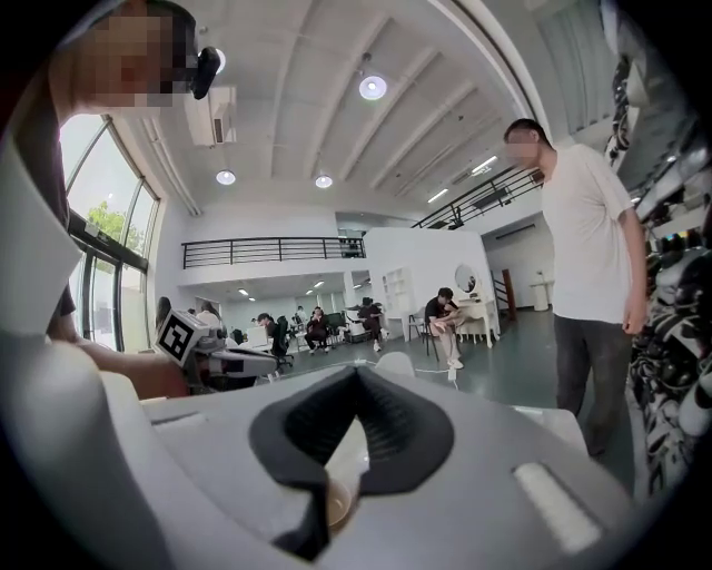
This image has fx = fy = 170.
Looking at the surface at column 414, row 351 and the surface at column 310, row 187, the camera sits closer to the surface at column 414, row 351.
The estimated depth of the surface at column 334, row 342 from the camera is 5.03 m.
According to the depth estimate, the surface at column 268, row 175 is 5.20 m from the camera.
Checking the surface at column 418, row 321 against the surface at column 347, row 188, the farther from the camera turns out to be the surface at column 347, row 188.
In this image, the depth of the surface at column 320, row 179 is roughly 4.78 m.
